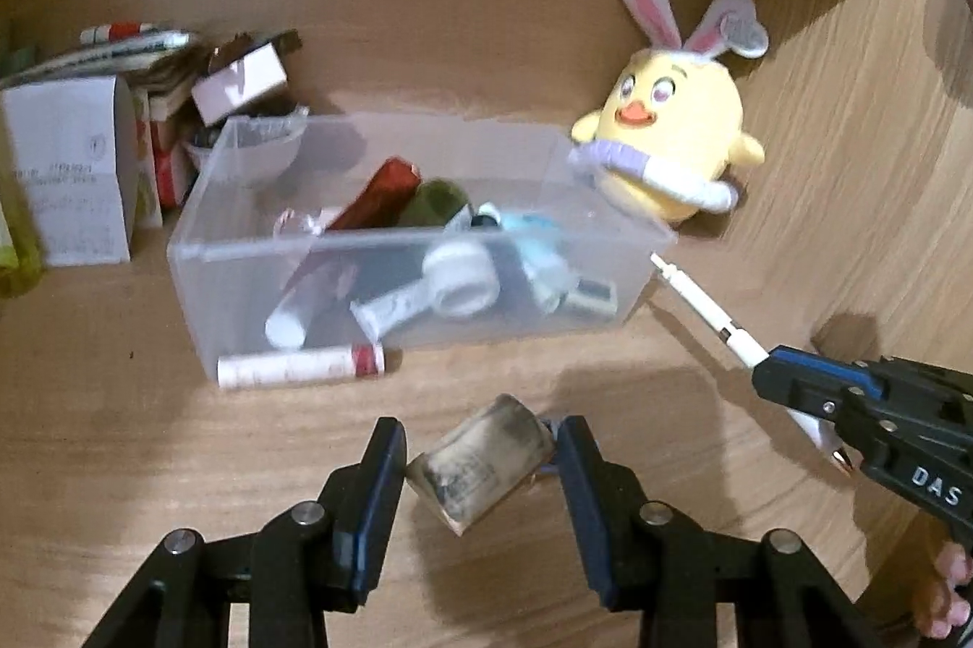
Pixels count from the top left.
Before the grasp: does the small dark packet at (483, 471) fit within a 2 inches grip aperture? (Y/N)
Y

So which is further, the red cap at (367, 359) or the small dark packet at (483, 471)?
The red cap

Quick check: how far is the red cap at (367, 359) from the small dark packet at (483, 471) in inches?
4.4 inches

